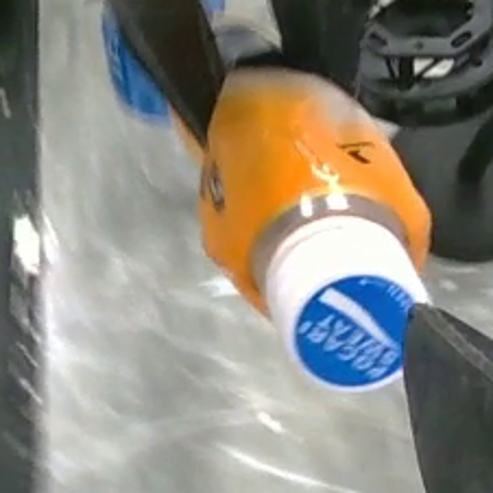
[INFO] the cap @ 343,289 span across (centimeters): 2.9
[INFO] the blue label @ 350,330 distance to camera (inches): 6.2
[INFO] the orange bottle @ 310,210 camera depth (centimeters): 17.7
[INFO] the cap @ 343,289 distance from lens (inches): 6.1
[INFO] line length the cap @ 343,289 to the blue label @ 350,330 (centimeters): 0.8
